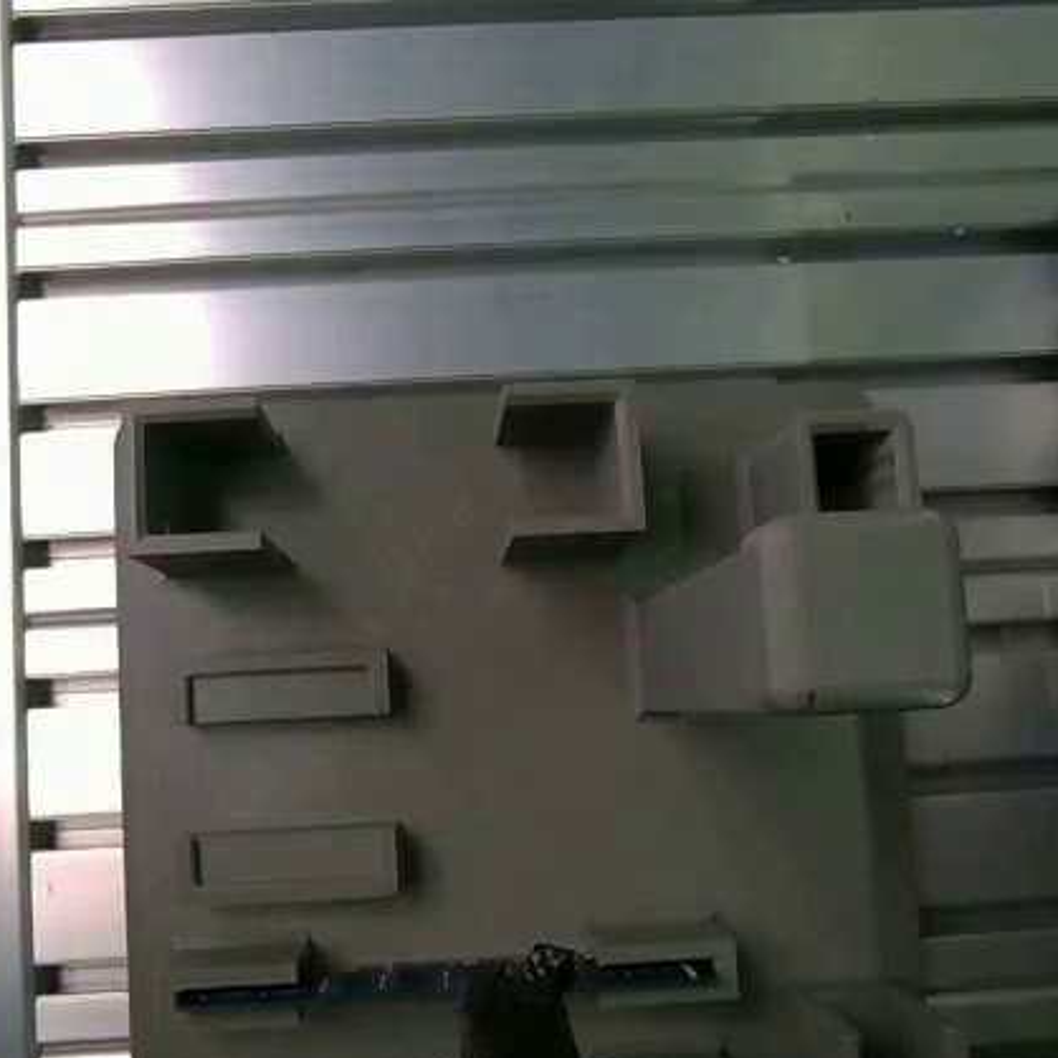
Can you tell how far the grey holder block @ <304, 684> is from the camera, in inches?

11 in

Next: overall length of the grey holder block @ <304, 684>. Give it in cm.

5 cm

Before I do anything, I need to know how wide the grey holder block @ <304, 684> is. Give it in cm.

2 cm

